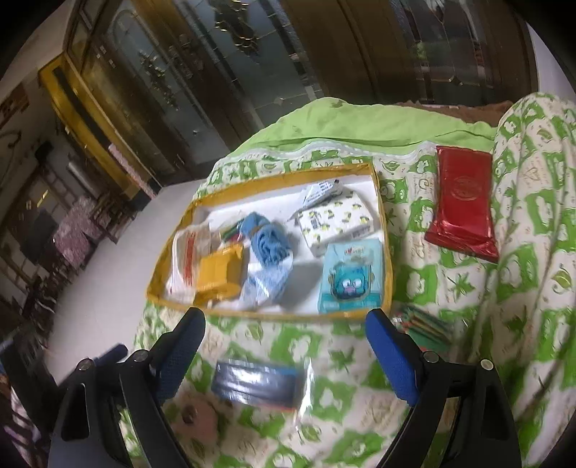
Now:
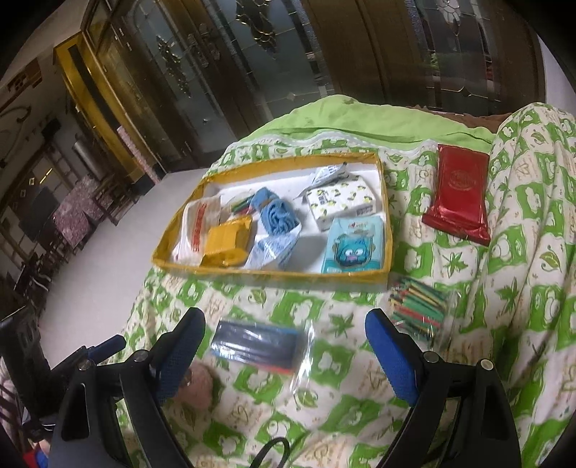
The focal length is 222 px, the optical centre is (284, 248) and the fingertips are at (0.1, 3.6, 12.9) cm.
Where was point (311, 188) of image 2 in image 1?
[303, 210]
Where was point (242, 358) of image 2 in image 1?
[243, 399]
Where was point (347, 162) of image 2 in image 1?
[340, 177]
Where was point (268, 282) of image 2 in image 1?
[264, 318]
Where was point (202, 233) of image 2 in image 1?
[194, 264]
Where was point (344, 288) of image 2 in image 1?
[343, 323]
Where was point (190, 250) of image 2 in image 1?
[183, 283]
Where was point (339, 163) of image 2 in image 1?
[331, 178]
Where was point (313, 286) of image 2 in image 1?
[311, 319]
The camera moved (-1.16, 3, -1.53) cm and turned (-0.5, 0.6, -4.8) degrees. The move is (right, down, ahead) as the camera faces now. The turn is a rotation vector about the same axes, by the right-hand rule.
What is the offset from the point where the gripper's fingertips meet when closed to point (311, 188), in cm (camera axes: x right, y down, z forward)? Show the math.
Match in image 1: (303, 210)
Lens distortion: small
With the camera's turn undone = (303, 210) rotated by (0.5, -0.6, 4.8) degrees = (304, 210)
Disparity in y = 210 - 188 = 22 px
Pixels from centre = 210 - 248 = -38 px
Depth = (focal length * move down - pixels from centre * move ahead) / disparity = (222 * 3 - (-38) * (-1.53)) / 22 = (666 - 58.14) / 22 = 607.86 / 22 = 27.6 cm
Right of the camera: about 3.5 cm
Down from the camera: about -7.7 cm
From the fingertips = (right, down, depth) - fingertips = (3.5, -7.7, 27.6) - (0.1, 3.6, 12.9) = (3.4, -11.3, 14.7) cm
Between the fingers? no
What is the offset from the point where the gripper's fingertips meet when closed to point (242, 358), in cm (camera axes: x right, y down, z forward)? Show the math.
Match in image 1: (243, 399)
Lens distortion: too large to triangulate
Depth by eye: about 17.4 cm
Right of the camera: about -3.7 cm
Down from the camera: about 9.7 cm
From the fingertips = (right, down, depth) - fingertips = (-3.7, 9.7, 17.4) - (0.1, 3.6, 12.9) = (-3.8, 6.1, 4.5) cm
Between the fingers? no
